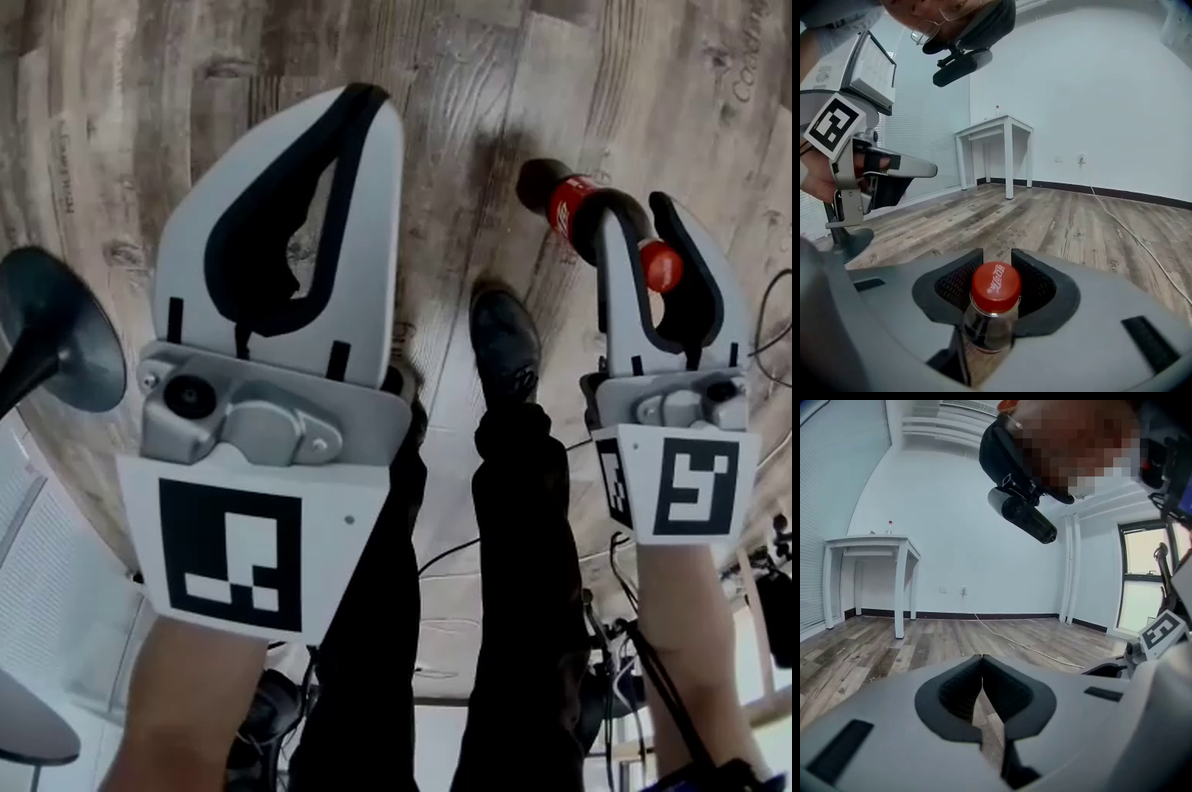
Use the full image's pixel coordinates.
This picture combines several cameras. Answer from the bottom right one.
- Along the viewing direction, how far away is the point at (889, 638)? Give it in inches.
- Approx. 25 in.
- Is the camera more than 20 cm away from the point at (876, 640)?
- Yep.
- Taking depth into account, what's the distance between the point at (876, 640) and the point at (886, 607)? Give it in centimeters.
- Approx. 67 cm.
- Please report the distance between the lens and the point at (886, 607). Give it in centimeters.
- Approx. 101 cm.
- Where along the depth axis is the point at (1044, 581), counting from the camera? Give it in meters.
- Approx. 1.97 m.
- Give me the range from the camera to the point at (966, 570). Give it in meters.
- Approx. 1.39 m.
